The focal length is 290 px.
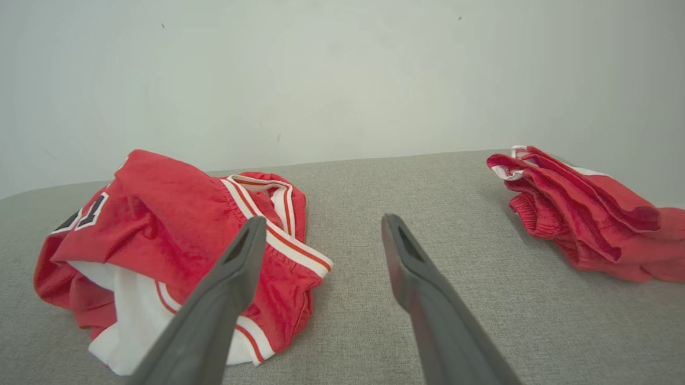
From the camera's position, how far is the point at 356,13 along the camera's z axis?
0.560m

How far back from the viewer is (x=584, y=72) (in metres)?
0.598

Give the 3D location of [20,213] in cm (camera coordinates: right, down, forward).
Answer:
(-48.6, 3.0, 39.7)

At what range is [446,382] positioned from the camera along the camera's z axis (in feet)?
0.189

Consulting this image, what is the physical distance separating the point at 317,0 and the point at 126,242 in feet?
1.801

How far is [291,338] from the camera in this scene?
18.5 centimetres

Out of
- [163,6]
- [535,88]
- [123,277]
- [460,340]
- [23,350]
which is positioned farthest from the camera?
[535,88]

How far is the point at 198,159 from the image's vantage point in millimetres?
674

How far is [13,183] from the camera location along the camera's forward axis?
2.284 ft

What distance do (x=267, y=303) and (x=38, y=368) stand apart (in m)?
0.186

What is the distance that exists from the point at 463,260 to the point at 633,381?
127 mm

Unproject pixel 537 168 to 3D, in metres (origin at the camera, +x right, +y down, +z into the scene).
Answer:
(0.175, -0.021, 0.263)

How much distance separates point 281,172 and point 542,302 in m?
0.371

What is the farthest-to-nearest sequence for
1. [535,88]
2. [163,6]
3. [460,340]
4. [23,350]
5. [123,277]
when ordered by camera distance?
[535,88], [163,6], [23,350], [123,277], [460,340]

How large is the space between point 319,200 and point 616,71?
2.255 ft

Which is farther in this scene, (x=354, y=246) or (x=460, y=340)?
(x=354, y=246)

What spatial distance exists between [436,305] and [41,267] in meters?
0.283

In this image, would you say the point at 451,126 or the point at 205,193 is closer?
the point at 205,193

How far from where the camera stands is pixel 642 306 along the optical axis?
0.651 feet

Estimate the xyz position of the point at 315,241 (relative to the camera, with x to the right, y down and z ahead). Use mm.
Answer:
(-27, 48, 283)

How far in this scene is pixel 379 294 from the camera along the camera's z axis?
0.734 feet

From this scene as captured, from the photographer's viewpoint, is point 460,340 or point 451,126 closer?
point 460,340

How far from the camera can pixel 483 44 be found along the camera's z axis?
0.581 meters
